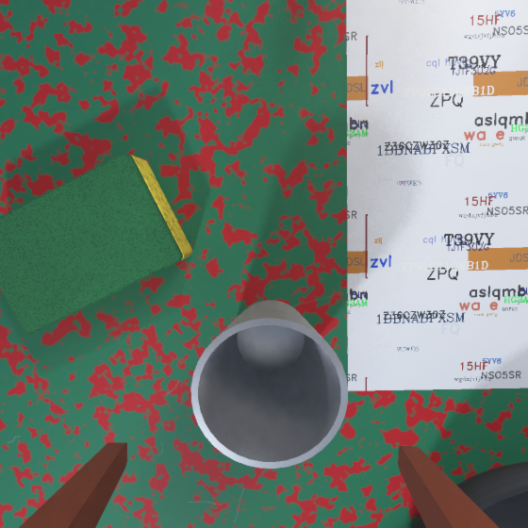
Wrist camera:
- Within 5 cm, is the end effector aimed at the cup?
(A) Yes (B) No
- A
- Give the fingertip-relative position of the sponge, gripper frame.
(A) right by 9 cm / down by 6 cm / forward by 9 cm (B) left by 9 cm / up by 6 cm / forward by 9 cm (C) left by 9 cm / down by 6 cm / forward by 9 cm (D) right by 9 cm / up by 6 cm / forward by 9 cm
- B
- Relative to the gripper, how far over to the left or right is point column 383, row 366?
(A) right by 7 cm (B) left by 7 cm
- A
